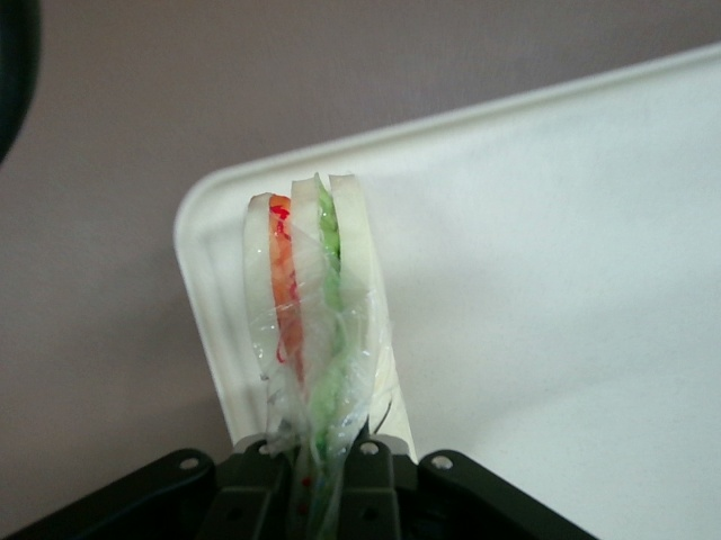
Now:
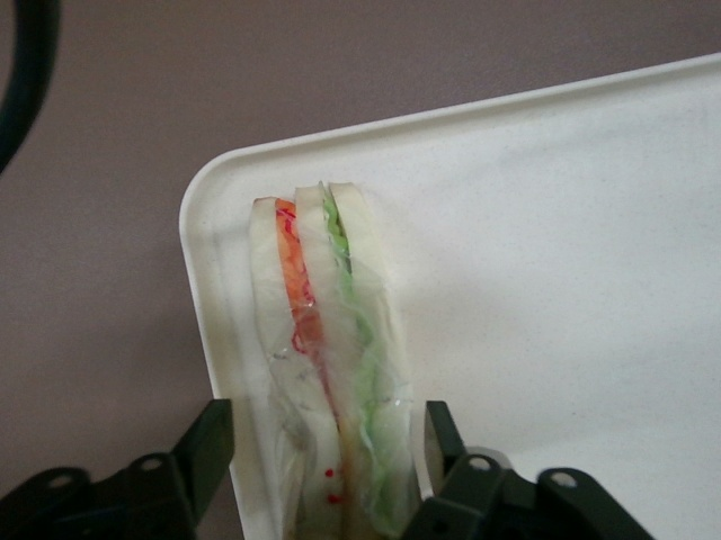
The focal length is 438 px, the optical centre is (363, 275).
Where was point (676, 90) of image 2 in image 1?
[620, 96]
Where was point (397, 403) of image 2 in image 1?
moved
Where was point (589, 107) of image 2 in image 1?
[545, 114]
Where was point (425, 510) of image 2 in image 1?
on the gripper
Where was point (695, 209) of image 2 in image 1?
[642, 202]
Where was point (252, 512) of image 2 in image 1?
hidden
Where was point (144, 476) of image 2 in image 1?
on the gripper
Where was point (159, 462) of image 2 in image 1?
on the gripper
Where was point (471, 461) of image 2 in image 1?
on the gripper
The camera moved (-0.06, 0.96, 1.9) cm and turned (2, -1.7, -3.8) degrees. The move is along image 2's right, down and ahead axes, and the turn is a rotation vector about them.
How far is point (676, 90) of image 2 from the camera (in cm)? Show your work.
Match in image 1: (620, 96)
Lens distortion: small
Corrected for the turn = (620, 96) rotated by (-2, 1.7, 3.8) degrees = (645, 128)
Parallax in y = 128 - 90 = 38 px
Pixels from centre = 128 - 275 = -147 px
Depth = (focal length × move down - pixels from centre × move ahead) / parallax = (438 × 0.96 - (-147) × 1.9) / 38 = (420.48 - (-279.3)) / 38 = 699.78 / 38 = 18.4 cm
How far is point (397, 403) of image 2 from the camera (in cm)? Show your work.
Match in image 1: it moved, so can't triangulate
Depth by eye ≈ 13.7 cm
